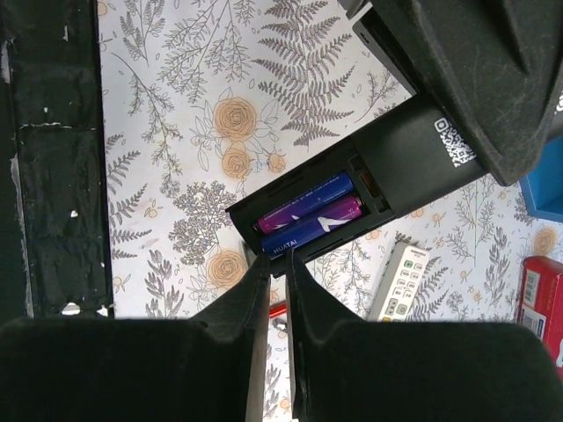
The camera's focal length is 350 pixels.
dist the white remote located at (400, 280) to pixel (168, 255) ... 246 mm.
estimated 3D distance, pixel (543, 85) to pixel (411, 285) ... 308 mm.
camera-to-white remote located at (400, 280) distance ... 378 mm.
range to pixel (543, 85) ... 105 mm.
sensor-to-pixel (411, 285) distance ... 383 mm.
